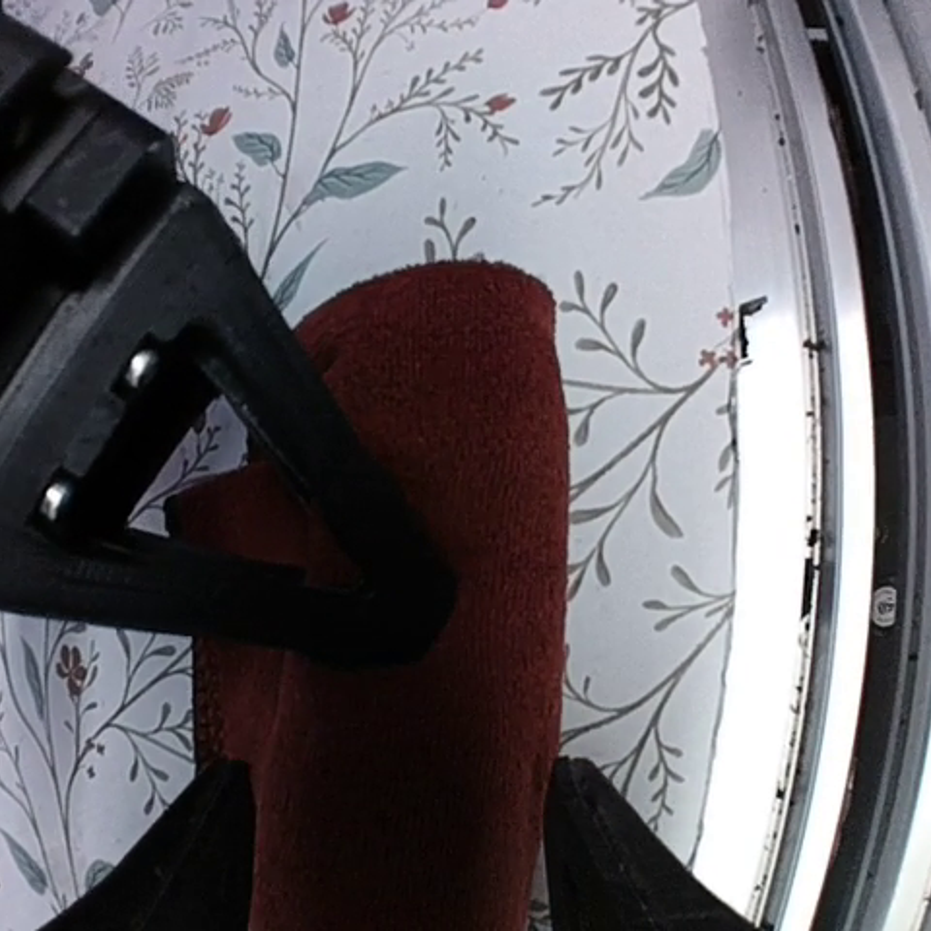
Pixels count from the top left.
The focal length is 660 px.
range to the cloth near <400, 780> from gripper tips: 12 millimetres
